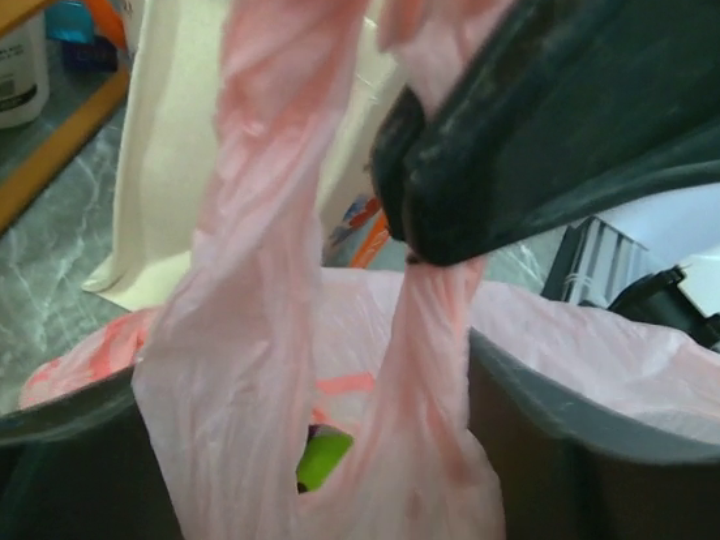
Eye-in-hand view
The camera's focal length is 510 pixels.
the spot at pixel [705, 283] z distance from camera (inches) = 15.1
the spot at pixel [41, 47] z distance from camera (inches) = 16.4
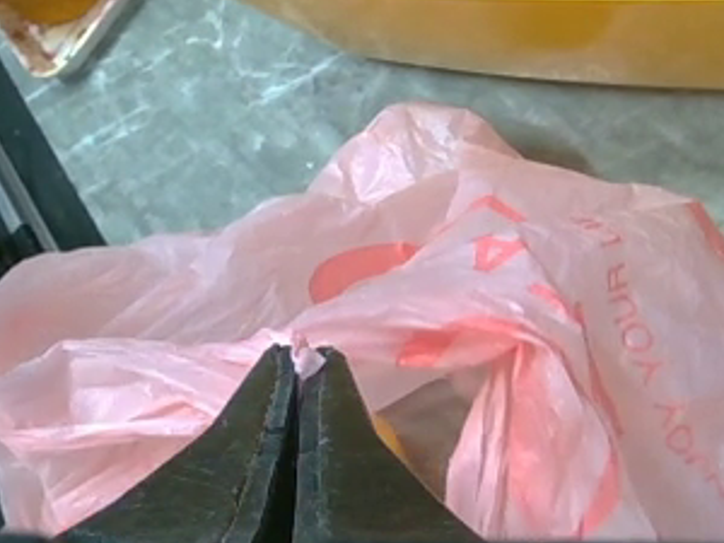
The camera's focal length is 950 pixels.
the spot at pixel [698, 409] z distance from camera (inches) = 8.7
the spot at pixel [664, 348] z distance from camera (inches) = 8.9
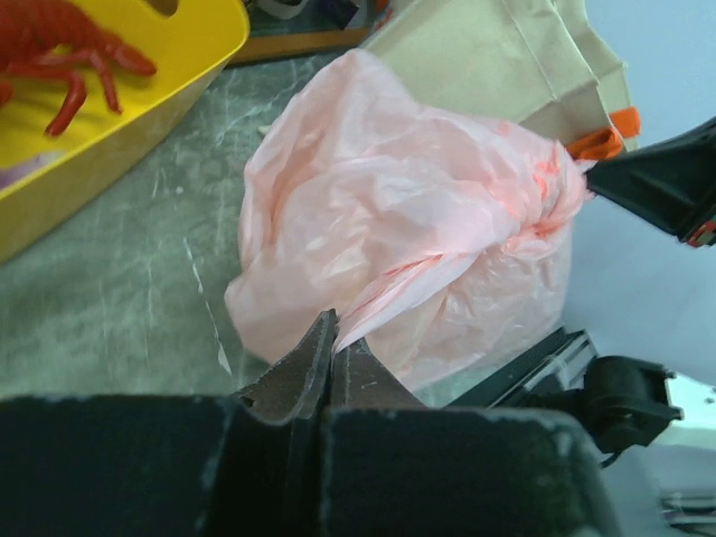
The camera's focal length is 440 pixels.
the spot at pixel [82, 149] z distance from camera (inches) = 7.3
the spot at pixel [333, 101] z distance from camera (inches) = 7.4
